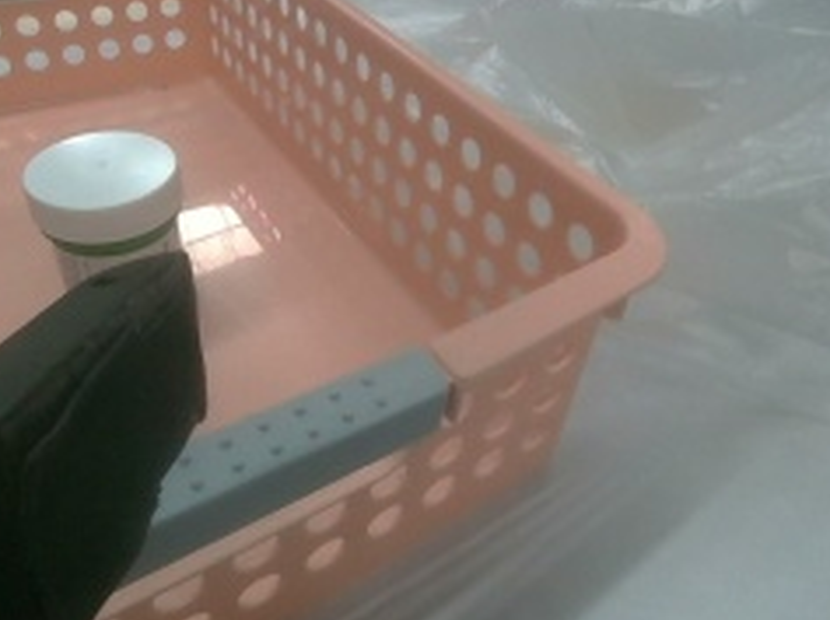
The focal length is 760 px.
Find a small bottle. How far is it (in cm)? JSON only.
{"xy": [103, 190], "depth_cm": 20.6}
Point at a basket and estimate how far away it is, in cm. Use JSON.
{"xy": [397, 229], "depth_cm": 25.9}
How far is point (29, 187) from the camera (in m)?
0.20
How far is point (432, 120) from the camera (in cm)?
22.6
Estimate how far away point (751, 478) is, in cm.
22.1
